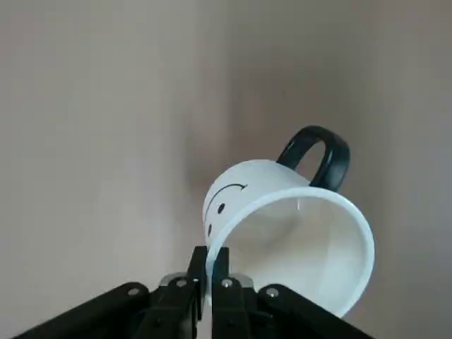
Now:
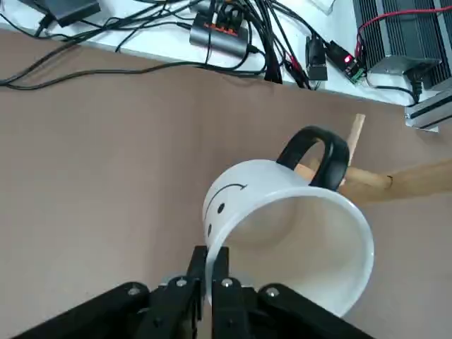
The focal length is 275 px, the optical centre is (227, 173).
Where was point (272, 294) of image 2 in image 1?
on the gripper
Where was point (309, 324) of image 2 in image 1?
on the gripper
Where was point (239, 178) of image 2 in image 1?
moved
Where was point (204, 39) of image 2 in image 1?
out of view
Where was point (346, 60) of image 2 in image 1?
out of view
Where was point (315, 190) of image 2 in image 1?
moved
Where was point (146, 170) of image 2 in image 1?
out of view
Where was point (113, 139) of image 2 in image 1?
out of view
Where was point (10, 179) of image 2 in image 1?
out of view
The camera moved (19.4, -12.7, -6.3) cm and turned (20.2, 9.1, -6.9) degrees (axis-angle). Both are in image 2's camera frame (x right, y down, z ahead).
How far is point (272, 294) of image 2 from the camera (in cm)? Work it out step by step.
In image 1: it moves with the camera, so can't triangulate
Depth ≈ 10.2 cm
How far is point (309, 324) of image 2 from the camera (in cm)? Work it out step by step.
In image 1: it moves with the camera, so can't triangulate
Depth ≈ 8.5 cm
